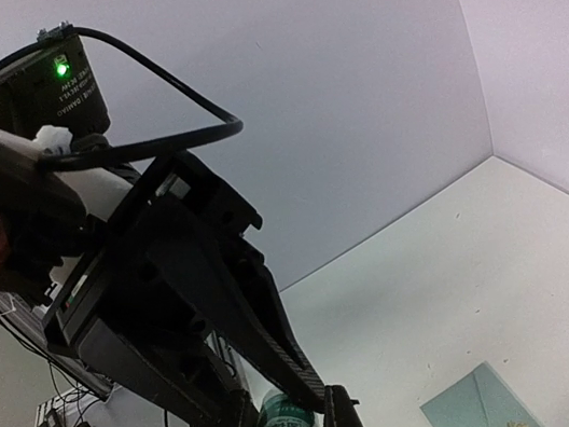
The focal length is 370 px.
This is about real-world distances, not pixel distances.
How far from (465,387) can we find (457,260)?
0.244 metres

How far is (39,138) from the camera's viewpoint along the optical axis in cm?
9.7

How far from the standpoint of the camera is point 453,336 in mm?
504

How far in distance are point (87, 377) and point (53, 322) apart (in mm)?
728

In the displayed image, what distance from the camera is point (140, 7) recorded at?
0.461 meters

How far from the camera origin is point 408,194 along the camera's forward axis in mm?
747

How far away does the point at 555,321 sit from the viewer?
428 mm

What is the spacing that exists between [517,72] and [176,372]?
2.404ft

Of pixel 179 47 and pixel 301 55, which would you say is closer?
pixel 179 47

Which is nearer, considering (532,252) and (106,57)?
(106,57)

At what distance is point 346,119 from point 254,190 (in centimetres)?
20.4

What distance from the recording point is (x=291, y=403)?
0.099 metres

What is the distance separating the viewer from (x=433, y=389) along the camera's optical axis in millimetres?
453

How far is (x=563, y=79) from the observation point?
0.477 metres

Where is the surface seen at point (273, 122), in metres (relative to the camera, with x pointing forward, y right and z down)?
(0.601, -0.019, -0.150)

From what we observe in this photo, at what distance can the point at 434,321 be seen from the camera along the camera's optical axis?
1.769ft

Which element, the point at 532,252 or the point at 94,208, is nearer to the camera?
the point at 94,208

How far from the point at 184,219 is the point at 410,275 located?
0.587m

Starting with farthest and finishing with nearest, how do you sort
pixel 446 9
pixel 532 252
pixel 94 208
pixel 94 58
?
pixel 446 9, pixel 532 252, pixel 94 58, pixel 94 208

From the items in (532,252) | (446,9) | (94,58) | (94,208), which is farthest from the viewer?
(446,9)

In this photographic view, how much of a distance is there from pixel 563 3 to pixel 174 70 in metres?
0.614

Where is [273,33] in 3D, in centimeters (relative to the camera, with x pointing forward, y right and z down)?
(53.7, -1.9, -28.2)

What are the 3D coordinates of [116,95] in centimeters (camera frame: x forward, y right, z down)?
(50.8, -25.6, -18.0)
